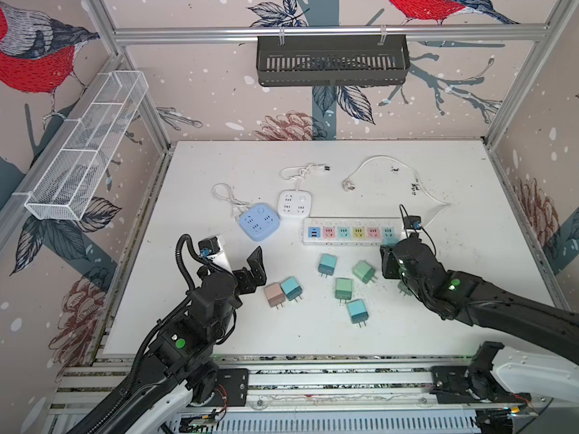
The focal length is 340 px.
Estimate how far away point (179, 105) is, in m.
1.165
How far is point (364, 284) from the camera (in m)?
0.896
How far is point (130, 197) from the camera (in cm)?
114.7
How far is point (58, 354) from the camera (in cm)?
76.3
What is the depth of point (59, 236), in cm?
77.6
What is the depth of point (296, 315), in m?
0.858
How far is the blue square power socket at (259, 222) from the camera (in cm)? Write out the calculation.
Edges: (246, 235), (272, 209)
Real size ~ 10.4 cm
Size in the image = sqrt((272 - 246)**2 + (235 - 209)**2) = 37 px
Distance from the camera = focal length * real size / size in the image = 340 * 10.4 / 37 = 95.6 cm
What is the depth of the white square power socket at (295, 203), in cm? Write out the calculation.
Edges: (278, 203), (312, 203)
Real size ~ 10.4 cm
Size in the image = 312 - 278 = 34 px
Distance from the camera = focal length * real size / size in the image = 340 * 10.4 / 34 = 104.0 cm
